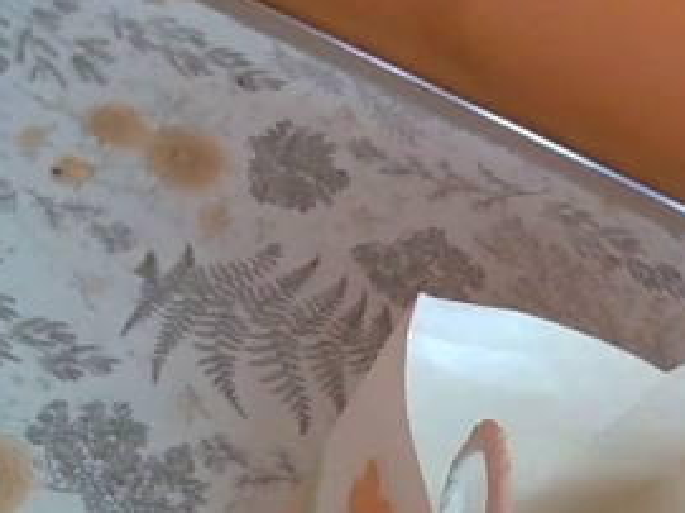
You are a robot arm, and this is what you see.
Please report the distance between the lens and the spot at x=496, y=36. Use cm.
60.2 cm
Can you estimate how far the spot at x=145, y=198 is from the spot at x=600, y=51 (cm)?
27.9 cm
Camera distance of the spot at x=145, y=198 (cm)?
51.8 cm
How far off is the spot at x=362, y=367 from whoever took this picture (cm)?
49.5 cm
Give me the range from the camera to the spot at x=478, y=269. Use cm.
54.7 cm
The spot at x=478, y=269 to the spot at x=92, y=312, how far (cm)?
20.4 cm
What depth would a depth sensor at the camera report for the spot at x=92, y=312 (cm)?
47.6 cm
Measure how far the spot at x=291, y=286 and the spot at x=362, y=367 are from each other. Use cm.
5.6 cm
